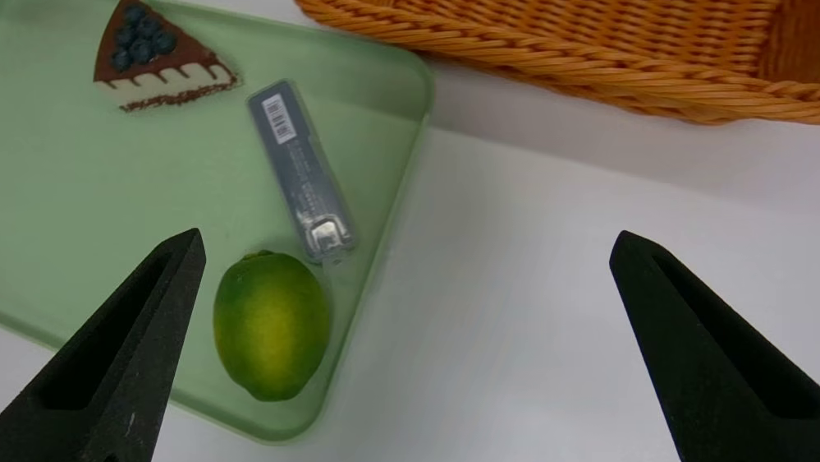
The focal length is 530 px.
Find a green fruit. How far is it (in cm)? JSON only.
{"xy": [269, 304], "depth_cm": 28.5}
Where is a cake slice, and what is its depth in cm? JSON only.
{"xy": [160, 68], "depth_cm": 34.8}
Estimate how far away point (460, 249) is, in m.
0.33
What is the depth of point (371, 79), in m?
0.36
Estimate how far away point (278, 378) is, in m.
0.29
